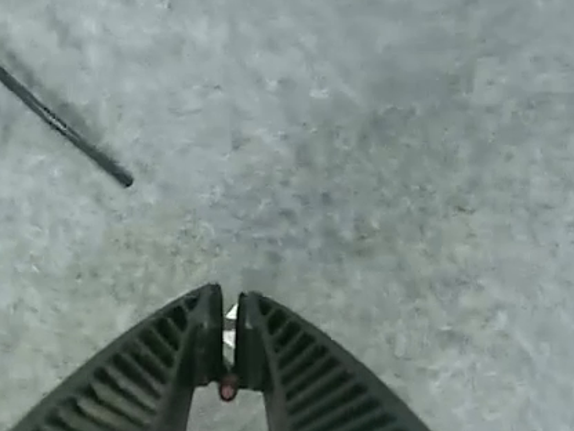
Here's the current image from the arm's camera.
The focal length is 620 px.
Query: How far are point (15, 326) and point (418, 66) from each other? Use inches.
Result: The actual distance between point (15, 326) and point (418, 66) is close to 8.5 inches.
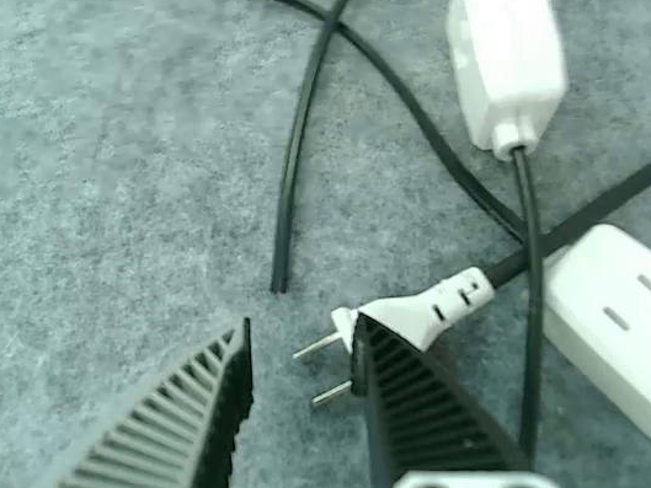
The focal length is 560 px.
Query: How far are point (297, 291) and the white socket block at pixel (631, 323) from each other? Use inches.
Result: The actual distance between point (297, 291) and the white socket block at pixel (631, 323) is close to 2.9 inches.
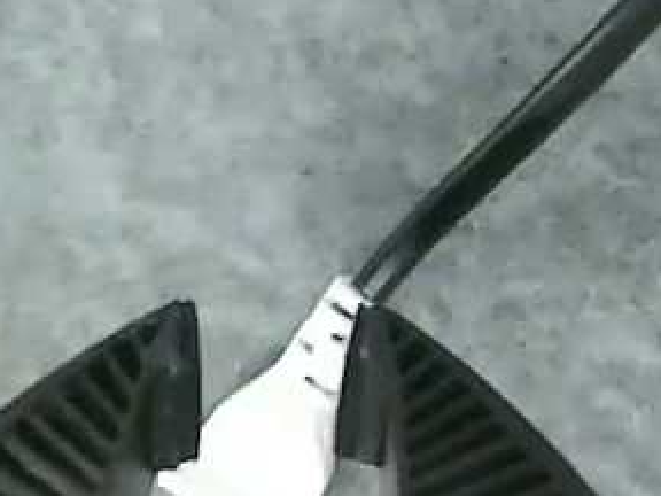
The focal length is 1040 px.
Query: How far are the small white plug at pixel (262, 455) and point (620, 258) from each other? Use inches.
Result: The actual distance between the small white plug at pixel (262, 455) and point (620, 258) is close to 2.4 inches.
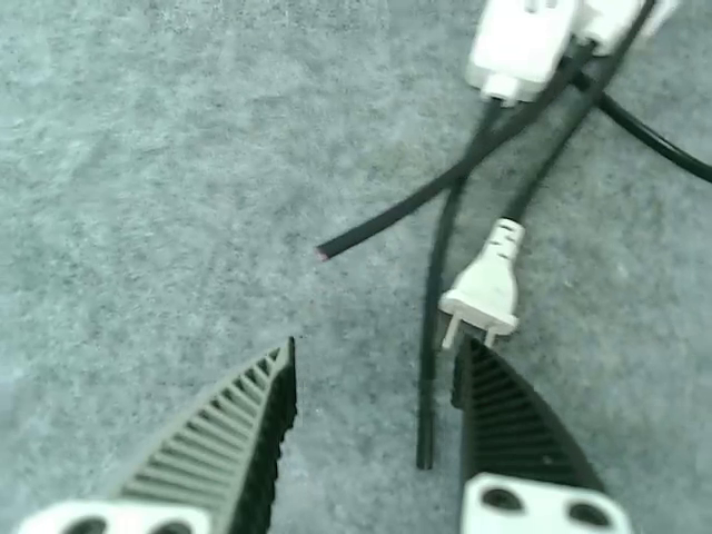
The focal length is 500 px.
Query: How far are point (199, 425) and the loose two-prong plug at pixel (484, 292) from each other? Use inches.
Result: The actual distance between point (199, 425) and the loose two-prong plug at pixel (484, 292) is close to 3.4 inches.
